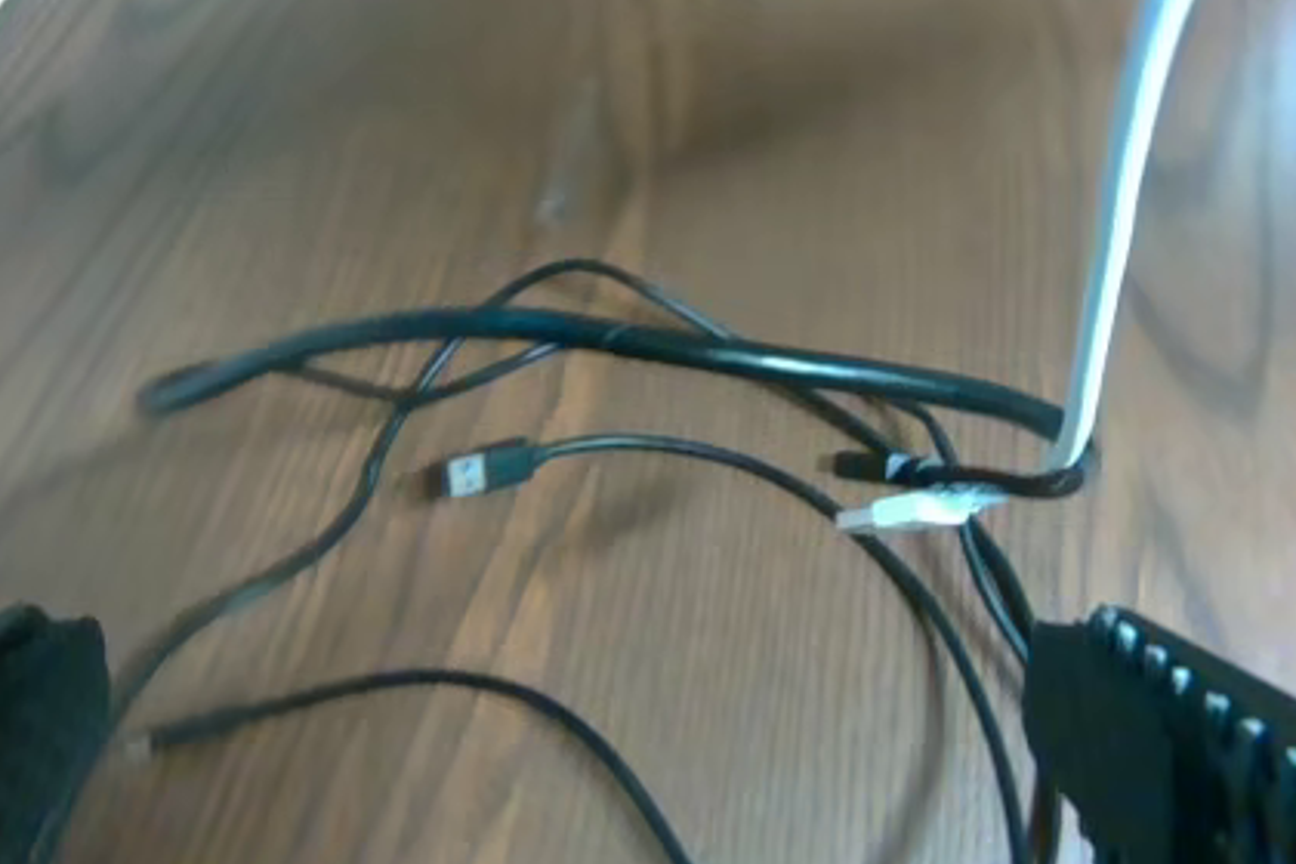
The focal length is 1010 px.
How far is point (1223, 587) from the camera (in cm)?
31.3
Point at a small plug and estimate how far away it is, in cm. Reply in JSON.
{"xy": [498, 464], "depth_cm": 34.8}
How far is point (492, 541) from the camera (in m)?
0.335
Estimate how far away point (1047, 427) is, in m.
0.347
